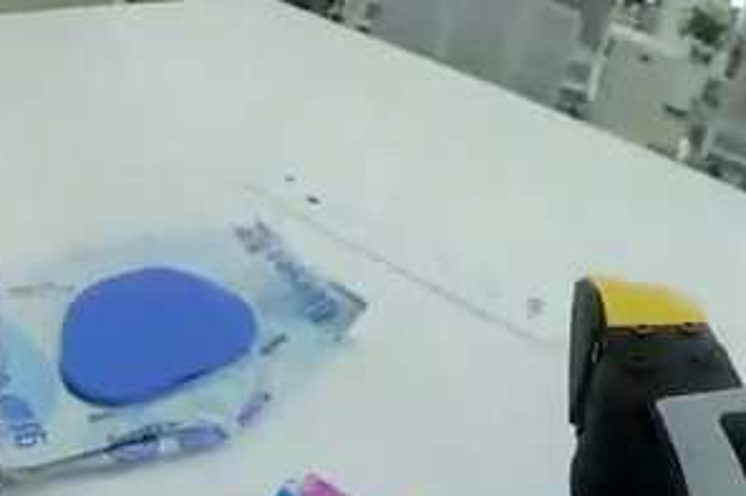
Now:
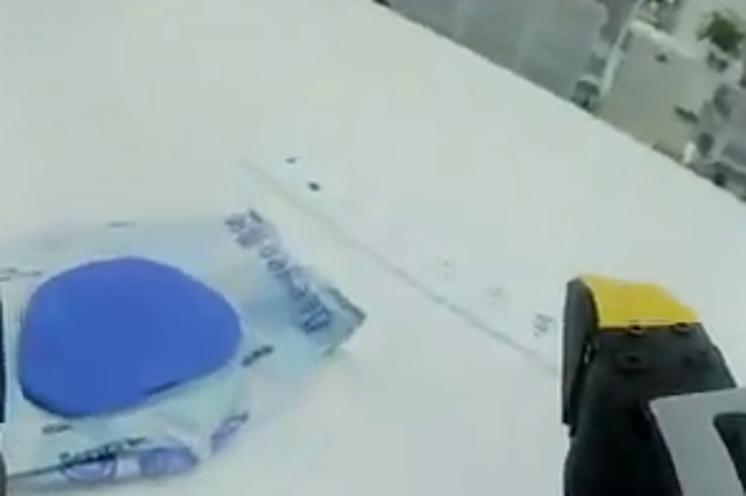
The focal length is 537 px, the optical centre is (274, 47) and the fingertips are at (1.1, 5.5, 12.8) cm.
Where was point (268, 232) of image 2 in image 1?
[274, 240]
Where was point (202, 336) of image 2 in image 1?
[224, 332]
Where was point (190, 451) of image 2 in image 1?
[220, 430]
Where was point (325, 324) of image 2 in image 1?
[331, 314]
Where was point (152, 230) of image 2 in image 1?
[169, 242]
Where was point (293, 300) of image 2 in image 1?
[300, 295]
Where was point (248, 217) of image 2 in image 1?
[255, 228]
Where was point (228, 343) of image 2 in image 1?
[246, 336]
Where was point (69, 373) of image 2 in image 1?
[108, 368]
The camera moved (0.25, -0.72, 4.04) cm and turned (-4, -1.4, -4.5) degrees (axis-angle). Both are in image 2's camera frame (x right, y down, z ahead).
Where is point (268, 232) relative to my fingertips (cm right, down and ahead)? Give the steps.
Match in image 1: (274, 240)
Lens distortion: small
Corrected for the turn = (274, 240) rotated by (4, 1.4, 4.5) degrees = (274, 199)
Parallax in y = 199 - 232 = -33 px
Pixels from centre = 199 - 47 = 152 px
Depth = (focal length * move down - pixels from centre * move ahead) / parallax = (537 * (-0.72) - 152 * 4.04) / (-33) = (-386.64 - 614.08) / (-33) = -1000.72 / (-33) = 30.3 cm
Right of the camera ≈ -0.3 cm
Down from the camera ≈ 10.9 cm
Offset = (right, down, depth) - fingertips = (-0.3, 10.9, 30.3) - (1.1, 5.5, 12.8) = (-1.4, 5.4, 17.5) cm
Would the fingertips close on that exact spot? no
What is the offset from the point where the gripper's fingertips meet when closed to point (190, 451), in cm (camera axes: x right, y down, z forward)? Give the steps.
Match in image 1: (220, 430)
Lens distortion: too large to triangulate
Estimated depth ≈ 17.2 cm
Right of the camera ≈ -3.5 cm
Down from the camera ≈ 16.6 cm
Offset = (right, down, depth) - fingertips = (-3.5, 16.6, 17.2) - (1.1, 5.5, 12.8) = (-4.6, 11.1, 4.4) cm
Would the fingertips close on that exact spot? no
